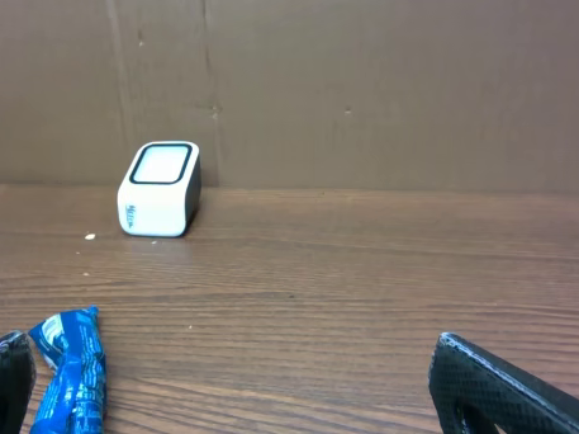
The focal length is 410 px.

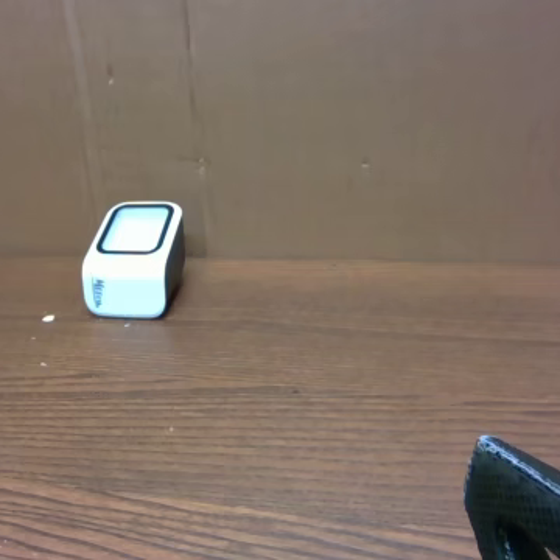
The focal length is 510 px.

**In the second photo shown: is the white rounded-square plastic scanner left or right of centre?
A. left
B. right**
A.

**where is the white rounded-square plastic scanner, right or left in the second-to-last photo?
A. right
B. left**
B.

